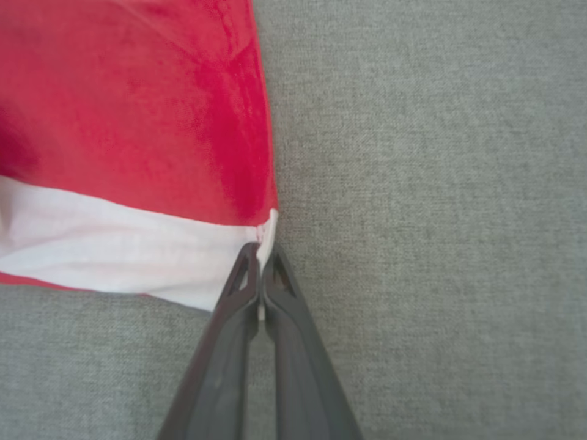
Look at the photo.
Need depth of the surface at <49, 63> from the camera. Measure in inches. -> 4.5 inches
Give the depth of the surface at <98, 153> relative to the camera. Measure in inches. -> 4.1 inches
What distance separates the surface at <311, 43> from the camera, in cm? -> 12.3 centimetres
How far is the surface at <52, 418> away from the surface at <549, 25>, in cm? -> 23.9 centimetres
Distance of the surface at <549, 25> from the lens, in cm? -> 12.6 centimetres
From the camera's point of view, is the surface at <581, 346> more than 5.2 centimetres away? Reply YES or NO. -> YES
